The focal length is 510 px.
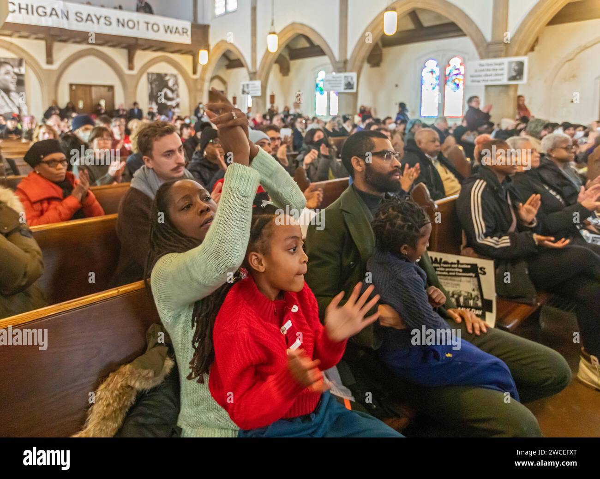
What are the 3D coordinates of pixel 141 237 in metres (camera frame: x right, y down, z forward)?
(-0.72, -0.01, 2.31)

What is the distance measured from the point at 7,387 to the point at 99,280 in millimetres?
1437

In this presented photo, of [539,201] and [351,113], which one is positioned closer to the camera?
[539,201]

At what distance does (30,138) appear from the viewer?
33.1 feet

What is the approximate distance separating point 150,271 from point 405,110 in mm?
10987

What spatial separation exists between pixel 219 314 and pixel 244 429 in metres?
0.32

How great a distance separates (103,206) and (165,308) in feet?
8.17

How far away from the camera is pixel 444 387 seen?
1.86m

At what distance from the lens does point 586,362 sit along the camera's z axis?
8.40ft

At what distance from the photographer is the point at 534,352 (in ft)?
7.09

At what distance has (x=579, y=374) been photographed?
259 centimetres

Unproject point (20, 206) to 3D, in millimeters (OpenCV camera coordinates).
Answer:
(-1119, -132, 2053)

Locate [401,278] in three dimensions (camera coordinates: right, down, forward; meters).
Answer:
(0.36, 0.14, 1.81)

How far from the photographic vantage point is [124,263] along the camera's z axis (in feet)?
7.91

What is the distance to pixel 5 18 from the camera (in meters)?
1.93

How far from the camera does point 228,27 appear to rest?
1602cm

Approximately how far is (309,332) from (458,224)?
2074mm

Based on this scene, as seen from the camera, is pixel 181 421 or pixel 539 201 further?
pixel 539 201

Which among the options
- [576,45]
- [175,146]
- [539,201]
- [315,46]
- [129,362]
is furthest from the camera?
[315,46]

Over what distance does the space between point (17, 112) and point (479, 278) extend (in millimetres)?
16667

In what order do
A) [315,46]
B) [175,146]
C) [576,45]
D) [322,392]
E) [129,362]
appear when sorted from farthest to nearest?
[315,46] > [576,45] > [175,146] > [129,362] > [322,392]

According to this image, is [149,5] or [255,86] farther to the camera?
[149,5]

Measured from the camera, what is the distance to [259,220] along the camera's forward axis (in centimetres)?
142
